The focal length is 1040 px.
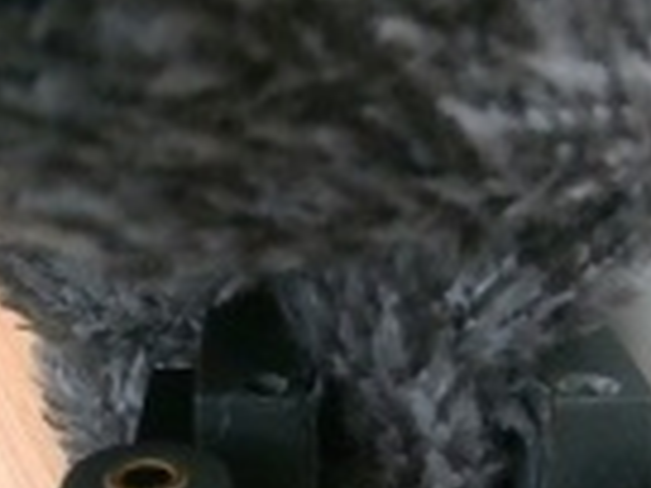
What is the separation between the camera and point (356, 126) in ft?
0.239

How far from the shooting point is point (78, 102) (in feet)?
0.225

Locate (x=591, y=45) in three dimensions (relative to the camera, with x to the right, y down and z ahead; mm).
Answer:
(19, -14, 73)

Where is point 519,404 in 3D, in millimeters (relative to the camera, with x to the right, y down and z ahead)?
(15, 12, 80)

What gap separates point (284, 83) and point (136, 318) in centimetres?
3.2

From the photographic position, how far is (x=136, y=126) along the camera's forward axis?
0.070 metres

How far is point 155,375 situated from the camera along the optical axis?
0.091 m

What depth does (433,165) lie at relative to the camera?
0.245 ft

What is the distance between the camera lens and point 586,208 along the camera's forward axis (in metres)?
0.078

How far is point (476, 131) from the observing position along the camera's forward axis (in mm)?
73

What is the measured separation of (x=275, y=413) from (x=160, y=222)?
0.016 m

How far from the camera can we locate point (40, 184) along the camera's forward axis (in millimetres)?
73

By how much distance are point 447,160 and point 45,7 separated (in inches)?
1.15

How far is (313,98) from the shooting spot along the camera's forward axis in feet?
0.233

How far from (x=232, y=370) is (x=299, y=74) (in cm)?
2.3

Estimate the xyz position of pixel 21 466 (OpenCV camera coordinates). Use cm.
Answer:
(-6.1, 4.4, 20.5)
